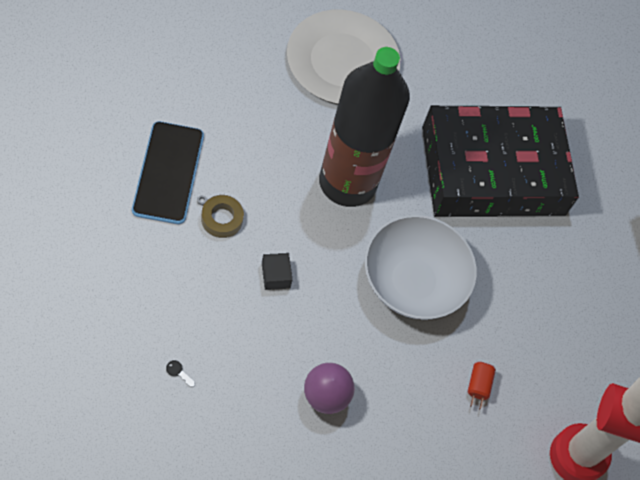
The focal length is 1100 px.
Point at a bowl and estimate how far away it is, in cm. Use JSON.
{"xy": [420, 267], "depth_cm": 157.2}
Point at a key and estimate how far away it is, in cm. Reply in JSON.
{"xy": [178, 371], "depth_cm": 145.8}
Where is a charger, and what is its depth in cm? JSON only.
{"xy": [481, 381], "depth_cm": 148.6}
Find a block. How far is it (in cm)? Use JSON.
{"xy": [276, 271], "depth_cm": 151.2}
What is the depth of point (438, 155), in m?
1.591
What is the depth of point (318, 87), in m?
1.676
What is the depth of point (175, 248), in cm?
153.9
